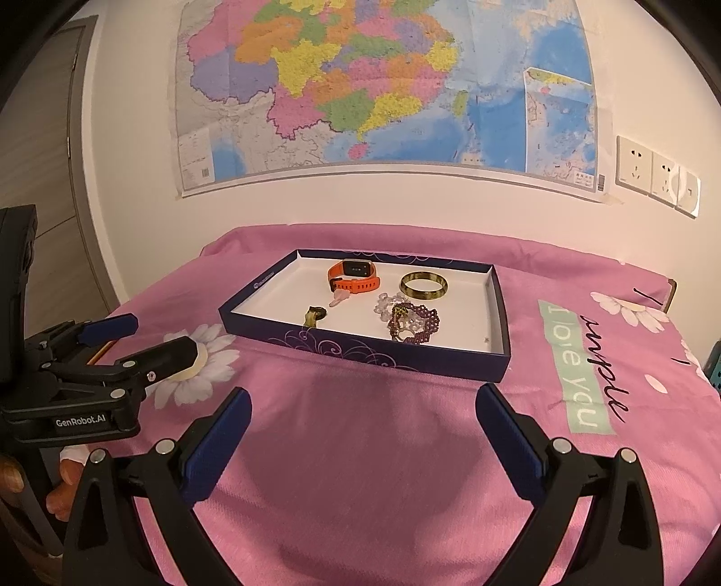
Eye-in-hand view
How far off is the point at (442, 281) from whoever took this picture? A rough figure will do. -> 36 cm.
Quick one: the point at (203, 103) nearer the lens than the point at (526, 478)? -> No.
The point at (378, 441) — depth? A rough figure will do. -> 18 cm.
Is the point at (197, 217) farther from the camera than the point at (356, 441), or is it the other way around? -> The point at (197, 217).
